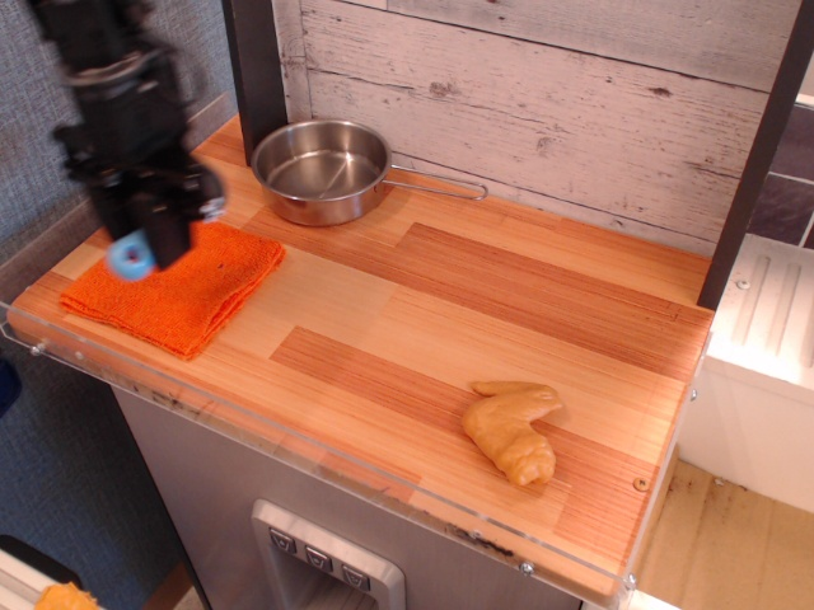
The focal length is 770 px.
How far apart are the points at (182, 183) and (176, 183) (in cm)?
0.5
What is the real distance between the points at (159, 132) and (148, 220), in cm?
4.5
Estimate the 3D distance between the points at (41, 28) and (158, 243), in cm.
11.3
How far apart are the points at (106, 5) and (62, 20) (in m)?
0.021
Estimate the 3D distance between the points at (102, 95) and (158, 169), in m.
0.041
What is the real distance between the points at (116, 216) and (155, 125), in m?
0.060
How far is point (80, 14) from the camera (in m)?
0.340
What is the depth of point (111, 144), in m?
0.378
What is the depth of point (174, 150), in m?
0.388
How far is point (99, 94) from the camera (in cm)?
36.0
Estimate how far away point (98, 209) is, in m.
0.412
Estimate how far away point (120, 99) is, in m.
0.364
